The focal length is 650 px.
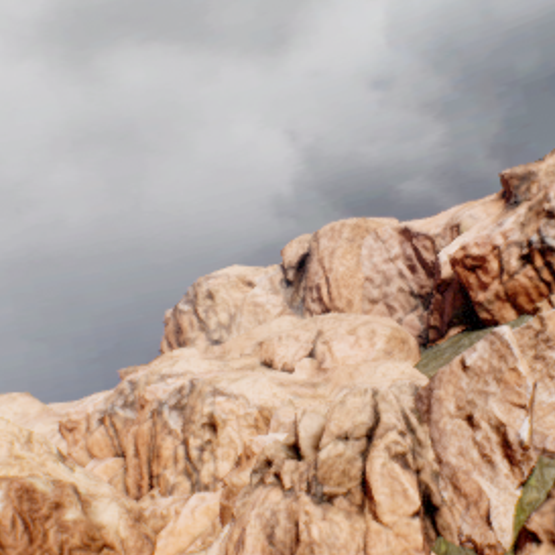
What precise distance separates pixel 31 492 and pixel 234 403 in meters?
27.3

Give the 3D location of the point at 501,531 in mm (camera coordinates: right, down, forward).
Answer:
(8525, 9599, 24011)

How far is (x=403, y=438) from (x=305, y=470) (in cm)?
495

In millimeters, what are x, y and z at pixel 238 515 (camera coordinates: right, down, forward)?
(-1615, 11209, 31414)

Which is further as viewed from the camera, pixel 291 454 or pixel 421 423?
pixel 291 454

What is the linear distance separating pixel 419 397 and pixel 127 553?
3520cm

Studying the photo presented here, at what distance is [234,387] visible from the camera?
75.6 metres

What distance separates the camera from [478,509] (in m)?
25.0

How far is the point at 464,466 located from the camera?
86.3 feet

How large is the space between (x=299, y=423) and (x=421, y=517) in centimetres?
818

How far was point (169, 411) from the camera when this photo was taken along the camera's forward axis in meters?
78.6

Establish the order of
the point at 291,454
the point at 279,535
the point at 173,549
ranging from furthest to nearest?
the point at 173,549 > the point at 291,454 > the point at 279,535

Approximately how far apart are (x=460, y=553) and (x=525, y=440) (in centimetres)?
507

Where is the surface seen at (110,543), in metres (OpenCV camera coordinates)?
(-12.78, 21.07, 54.05)

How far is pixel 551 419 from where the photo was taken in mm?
26081

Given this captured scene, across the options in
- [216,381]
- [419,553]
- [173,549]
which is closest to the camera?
[419,553]

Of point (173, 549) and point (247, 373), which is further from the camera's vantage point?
point (247, 373)

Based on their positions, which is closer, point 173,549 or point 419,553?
point 419,553

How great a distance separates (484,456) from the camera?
25918 mm

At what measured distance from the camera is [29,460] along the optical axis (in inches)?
2374

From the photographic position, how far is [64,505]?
52.8 m

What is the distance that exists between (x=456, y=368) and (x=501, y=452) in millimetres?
4157

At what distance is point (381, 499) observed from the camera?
25775mm
